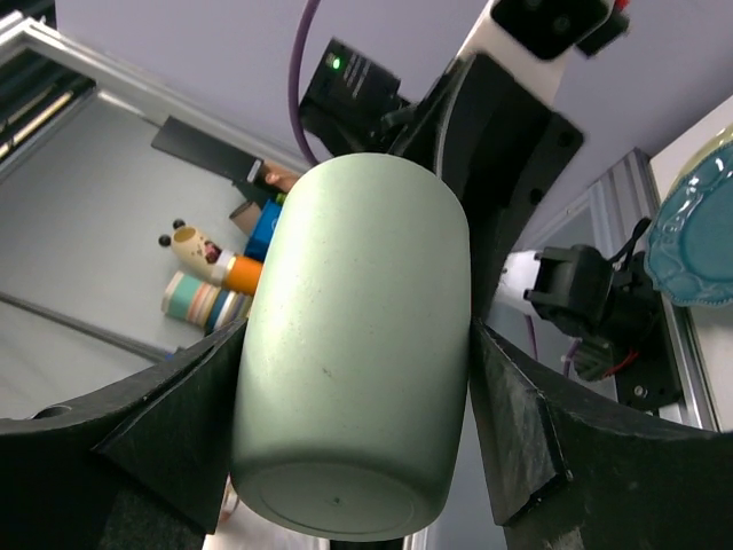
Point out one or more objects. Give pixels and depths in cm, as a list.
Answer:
- mug (356, 345): 11.1 cm

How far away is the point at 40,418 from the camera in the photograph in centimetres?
6.9

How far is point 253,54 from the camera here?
66.4cm

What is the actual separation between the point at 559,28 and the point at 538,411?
0.197 metres

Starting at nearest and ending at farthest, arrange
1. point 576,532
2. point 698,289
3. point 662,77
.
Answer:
point 576,532 → point 698,289 → point 662,77

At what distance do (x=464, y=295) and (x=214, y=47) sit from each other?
683 millimetres

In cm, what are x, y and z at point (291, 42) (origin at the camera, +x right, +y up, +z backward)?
(-12.0, 32.9, -64.0)

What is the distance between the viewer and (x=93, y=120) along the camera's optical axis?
9.677ft

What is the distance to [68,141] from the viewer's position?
281.9cm

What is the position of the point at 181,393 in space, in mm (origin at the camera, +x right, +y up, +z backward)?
(-41, -25, -94)

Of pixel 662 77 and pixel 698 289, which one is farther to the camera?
pixel 662 77

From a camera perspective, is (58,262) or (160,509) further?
(58,262)

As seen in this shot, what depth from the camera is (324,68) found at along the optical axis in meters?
0.280

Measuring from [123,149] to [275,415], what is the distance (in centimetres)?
335.9

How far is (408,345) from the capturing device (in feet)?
0.373

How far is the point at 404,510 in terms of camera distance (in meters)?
0.112

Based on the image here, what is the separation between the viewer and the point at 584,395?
84 mm

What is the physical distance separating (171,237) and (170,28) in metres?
2.249
